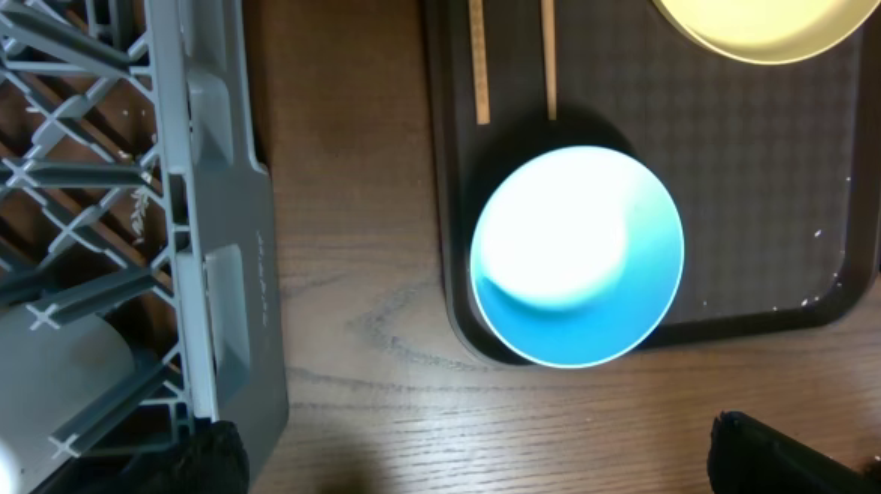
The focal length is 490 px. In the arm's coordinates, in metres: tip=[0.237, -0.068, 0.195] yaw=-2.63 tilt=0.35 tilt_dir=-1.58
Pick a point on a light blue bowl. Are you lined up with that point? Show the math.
Light blue bowl: pixel (575, 335)
Where the gripper would land: (404, 276)
Gap right in the image ≈ 0.099 m
Gap up in the image ≈ -0.032 m
Image right, in the arm's axes = (cos(yaw), sin(yaw)) = (cos(-2.63), sin(-2.63)) = (-0.872, -0.490)
Image up, in the arm's axes = (-sin(yaw), cos(yaw)) = (0.490, -0.872)
Move = gap right * image right + gap up * image up = 0.099 * (-0.872, -0.490) + (-0.032) * (0.490, -0.872) = (-0.102, -0.021) m
Target = tip + move = (0.237, -0.068) + (-0.102, -0.021) = (0.135, -0.089) m
Distance to move = sqrt((-0.102)^2 + (-0.021)^2) = 0.104 m
Lined up (within 0.02 m)? 0.104 >= 0.02, so no
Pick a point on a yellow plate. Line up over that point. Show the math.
Yellow plate: pixel (758, 30)
Where the gripper would land: (404, 276)
Gap right in the image ≈ 0.218 m
Gap up in the image ≈ 0.153 m
Image right, in the arm's axes = (cos(yaw), sin(yaw)) = (cos(-2.63), sin(-2.63)) = (-0.872, -0.490)
Image up, in the arm's axes = (-sin(yaw), cos(yaw)) = (0.490, -0.872)
Move = gap right * image right + gap up * image up = 0.218 * (-0.872, -0.490) + 0.153 * (0.490, -0.872) = (-0.115, -0.240) m
Target = tip + move = (0.237, -0.068) + (-0.115, -0.240) = (0.122, -0.308) m
Distance to move = sqrt((-0.115)^2 + (-0.240)^2) = 0.266 m
Lined up before the move (within 0.02 m)? 0.266 >= 0.02, so no
